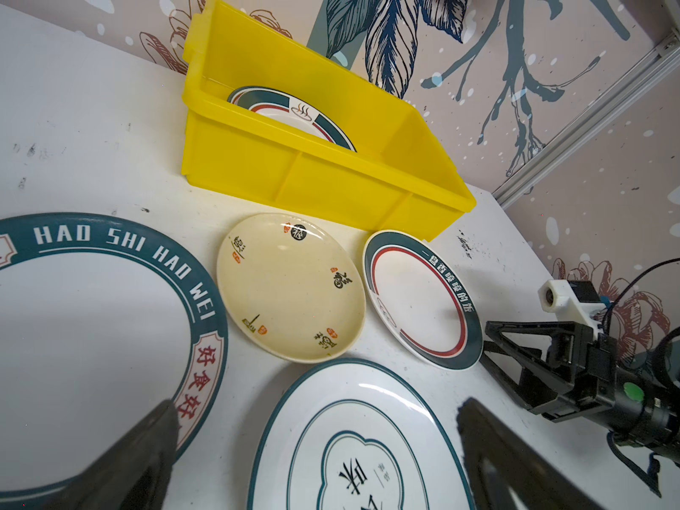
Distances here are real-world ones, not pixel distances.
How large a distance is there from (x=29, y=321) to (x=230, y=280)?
12.5 centimetres

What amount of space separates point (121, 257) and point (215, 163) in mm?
116

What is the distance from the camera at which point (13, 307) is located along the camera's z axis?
6.16 inches

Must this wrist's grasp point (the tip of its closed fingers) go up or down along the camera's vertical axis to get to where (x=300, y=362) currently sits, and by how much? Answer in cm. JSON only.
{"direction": "down", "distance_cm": 3.0}

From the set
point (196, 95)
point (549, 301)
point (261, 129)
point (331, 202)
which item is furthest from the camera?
point (549, 301)

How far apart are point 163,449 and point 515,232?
0.806 metres

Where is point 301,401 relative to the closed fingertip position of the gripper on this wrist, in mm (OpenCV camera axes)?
(-20, 52, 117)

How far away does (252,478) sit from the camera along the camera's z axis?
0.166 meters

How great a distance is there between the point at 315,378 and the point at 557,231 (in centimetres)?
75.8

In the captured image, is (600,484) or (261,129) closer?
(261,129)

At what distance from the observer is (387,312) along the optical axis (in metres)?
0.324

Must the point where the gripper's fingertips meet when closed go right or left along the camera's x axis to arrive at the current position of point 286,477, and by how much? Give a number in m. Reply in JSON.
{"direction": "left", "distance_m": 0.027}

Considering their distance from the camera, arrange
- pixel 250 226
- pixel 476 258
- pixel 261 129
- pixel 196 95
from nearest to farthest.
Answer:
pixel 196 95 → pixel 261 129 → pixel 250 226 → pixel 476 258

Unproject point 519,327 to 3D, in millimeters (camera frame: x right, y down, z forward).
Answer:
(187, 71, 321)

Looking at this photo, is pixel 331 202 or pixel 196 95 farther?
pixel 331 202

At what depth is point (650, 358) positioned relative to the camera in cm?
59.5

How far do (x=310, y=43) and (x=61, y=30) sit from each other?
1.051ft

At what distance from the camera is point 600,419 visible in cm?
29.9

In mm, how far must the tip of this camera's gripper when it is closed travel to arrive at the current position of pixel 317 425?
140

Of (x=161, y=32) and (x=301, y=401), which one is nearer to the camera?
(x=301, y=401)

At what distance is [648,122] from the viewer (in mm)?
625

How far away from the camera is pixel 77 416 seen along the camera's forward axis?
0.488 ft

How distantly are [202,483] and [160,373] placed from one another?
0.066m

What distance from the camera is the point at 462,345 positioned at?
35.8cm

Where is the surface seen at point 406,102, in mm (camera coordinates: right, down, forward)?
(114, -251, 510)

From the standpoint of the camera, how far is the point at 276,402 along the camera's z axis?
0.708 feet

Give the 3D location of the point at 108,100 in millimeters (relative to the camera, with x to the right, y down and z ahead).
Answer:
(-256, -159, 293)
